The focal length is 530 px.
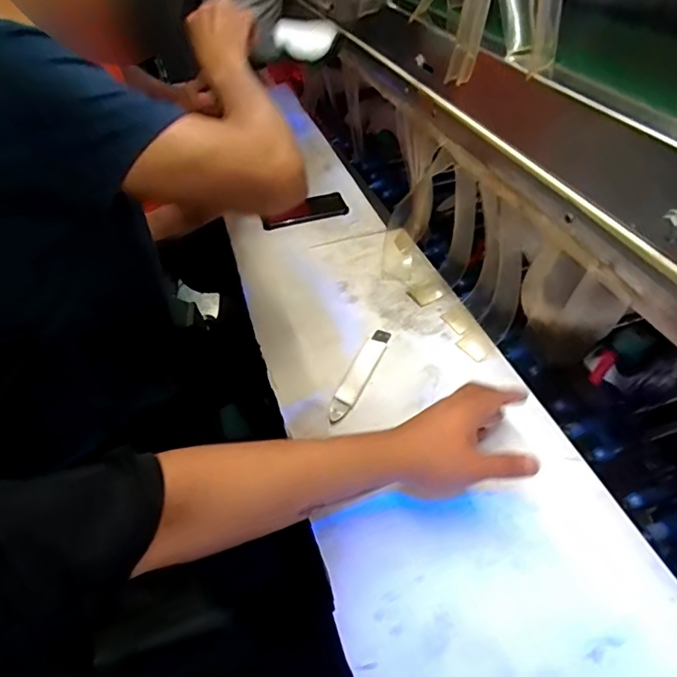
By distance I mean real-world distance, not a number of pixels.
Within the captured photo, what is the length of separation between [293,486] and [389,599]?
5.40 inches

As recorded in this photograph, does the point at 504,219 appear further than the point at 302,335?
No

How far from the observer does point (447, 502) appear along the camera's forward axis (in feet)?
1.75

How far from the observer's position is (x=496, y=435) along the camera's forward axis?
0.59 meters

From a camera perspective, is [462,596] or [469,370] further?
[469,370]

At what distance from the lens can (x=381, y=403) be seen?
0.64m

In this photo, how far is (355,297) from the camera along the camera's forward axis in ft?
2.62

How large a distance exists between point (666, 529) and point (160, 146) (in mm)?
635

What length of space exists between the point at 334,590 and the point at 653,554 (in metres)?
0.30

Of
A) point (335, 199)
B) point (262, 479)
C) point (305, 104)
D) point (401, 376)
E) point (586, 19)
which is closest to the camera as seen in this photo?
point (262, 479)

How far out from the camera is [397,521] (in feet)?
1.71

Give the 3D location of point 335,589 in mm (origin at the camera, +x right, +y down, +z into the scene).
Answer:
(-3, 229, 482)

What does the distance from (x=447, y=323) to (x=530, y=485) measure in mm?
266

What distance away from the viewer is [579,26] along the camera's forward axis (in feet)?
3.75

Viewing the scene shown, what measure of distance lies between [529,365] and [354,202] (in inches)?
19.24

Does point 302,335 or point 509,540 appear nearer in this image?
point 509,540

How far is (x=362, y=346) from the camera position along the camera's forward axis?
0.71 m

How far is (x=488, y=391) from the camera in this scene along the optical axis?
0.54 m

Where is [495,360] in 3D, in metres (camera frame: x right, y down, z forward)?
(0.202, 0.028, 0.677)

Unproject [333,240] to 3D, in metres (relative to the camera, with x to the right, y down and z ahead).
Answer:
(-0.008, -0.170, 0.917)

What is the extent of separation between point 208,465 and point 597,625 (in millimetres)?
352

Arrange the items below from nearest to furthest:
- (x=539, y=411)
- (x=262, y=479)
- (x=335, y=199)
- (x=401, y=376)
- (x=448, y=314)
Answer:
(x=262, y=479) < (x=539, y=411) < (x=401, y=376) < (x=448, y=314) < (x=335, y=199)

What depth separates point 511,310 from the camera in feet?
2.26
